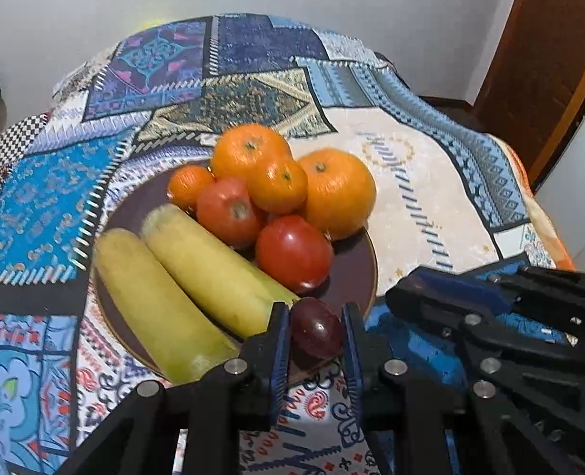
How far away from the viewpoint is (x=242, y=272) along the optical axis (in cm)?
15.0

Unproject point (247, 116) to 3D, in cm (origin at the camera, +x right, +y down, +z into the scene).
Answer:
(-5.9, -15.3, 34.9)

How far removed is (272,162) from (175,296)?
0.091 metres

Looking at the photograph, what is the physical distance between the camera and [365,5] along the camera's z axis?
3.641ft

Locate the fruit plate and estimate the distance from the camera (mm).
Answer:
[355,282], 188 mm

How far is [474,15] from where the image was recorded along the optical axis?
1.199 meters

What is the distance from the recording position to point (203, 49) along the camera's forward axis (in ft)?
1.343

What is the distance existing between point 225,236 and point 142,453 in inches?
5.45

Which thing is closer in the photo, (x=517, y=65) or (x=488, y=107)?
(x=517, y=65)

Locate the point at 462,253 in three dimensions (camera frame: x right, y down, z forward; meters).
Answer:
(0.140, 0.014, 0.212)

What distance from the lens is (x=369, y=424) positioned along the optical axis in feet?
0.207

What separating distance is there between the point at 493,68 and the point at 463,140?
199.1cm

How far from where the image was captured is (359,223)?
0.197 meters

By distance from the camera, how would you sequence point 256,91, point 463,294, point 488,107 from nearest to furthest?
point 463,294
point 256,91
point 488,107

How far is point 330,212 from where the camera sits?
0.184 meters

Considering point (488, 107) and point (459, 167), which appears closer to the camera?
point (459, 167)

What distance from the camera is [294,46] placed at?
17.69 inches

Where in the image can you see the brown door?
[555,40]

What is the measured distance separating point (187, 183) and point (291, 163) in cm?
7.8
